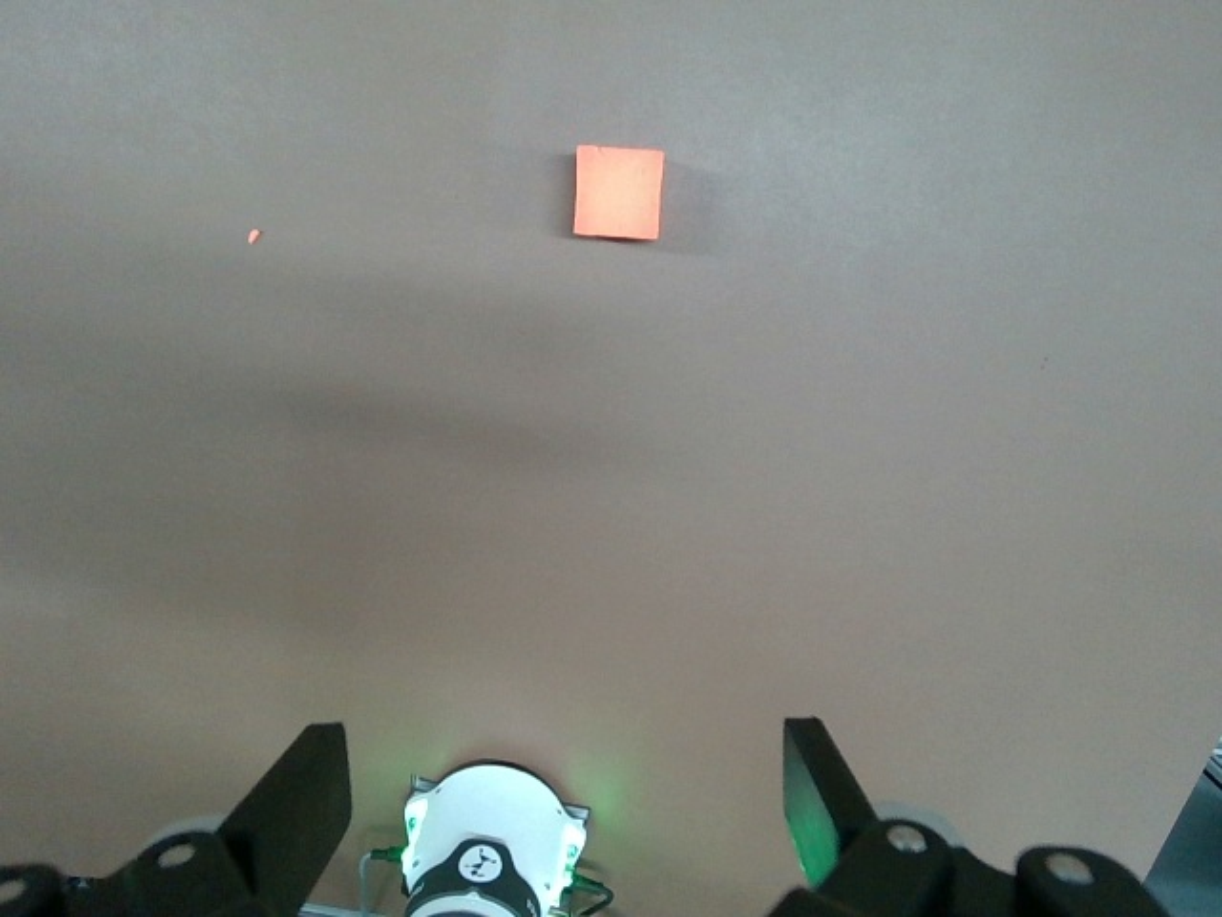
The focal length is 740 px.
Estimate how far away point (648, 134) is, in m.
0.56
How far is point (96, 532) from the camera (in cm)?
69.2
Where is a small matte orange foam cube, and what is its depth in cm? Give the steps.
Pixel: (617, 180)
Edges: (615, 238), (621, 148)
Apparent size = √((621 − 615)² + (238 − 148)²) = 90 px
Physical size ≈ 6.5 cm
Distance from the camera = focal length × physical size ÷ apparent size = 740 × 6.5 ÷ 90 = 53.4 cm
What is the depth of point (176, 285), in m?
0.61
